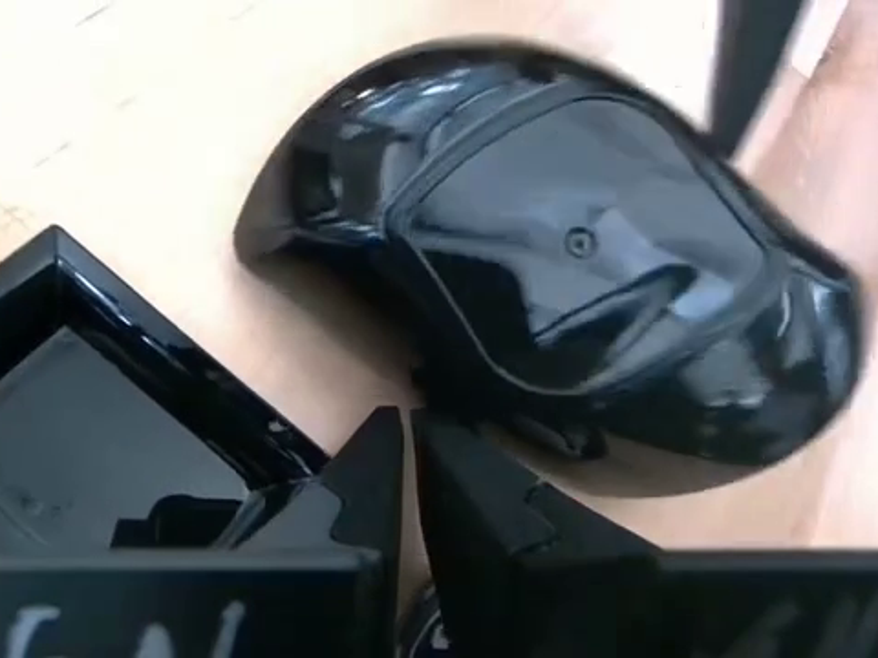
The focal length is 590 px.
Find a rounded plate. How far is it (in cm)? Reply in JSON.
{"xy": [573, 275], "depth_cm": 8.6}
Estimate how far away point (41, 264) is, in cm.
9.4
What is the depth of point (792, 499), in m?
0.14
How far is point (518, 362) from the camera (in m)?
0.09
